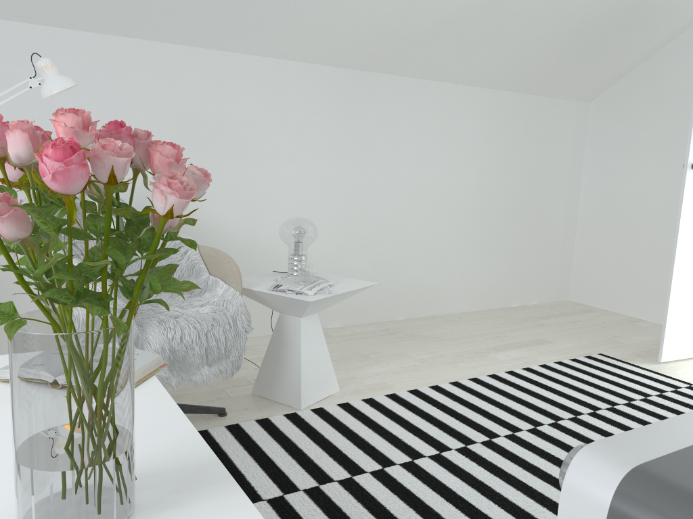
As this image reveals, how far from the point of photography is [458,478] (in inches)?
81.3

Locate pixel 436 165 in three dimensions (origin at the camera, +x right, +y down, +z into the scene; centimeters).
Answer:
(61, -64, 411)

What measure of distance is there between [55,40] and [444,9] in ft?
6.62

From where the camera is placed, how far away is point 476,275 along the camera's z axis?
447cm

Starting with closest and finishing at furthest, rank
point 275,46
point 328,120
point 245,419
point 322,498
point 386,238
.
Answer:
point 322,498, point 245,419, point 275,46, point 328,120, point 386,238

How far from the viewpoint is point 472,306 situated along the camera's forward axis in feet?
14.8

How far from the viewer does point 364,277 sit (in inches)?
156

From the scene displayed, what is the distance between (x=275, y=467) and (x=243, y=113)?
6.64 feet

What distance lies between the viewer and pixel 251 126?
3.39 m

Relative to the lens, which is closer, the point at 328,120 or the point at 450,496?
the point at 450,496

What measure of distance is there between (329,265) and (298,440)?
1.65m

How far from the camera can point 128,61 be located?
300 cm

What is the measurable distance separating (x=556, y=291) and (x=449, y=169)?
1.57 m

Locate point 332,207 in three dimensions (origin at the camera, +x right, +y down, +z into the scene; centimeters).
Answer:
(-9, -32, 375)

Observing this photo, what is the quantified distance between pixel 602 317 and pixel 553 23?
7.05ft

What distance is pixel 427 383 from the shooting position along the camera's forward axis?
296 centimetres

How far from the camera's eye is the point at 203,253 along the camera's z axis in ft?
8.31

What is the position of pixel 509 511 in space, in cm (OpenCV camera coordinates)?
(51, 79, 188)

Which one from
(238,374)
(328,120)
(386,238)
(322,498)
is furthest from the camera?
(386,238)

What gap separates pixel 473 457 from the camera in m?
2.22

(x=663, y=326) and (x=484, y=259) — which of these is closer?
(x=663, y=326)

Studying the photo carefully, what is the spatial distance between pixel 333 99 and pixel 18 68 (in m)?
1.67

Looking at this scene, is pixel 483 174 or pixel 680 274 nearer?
pixel 680 274
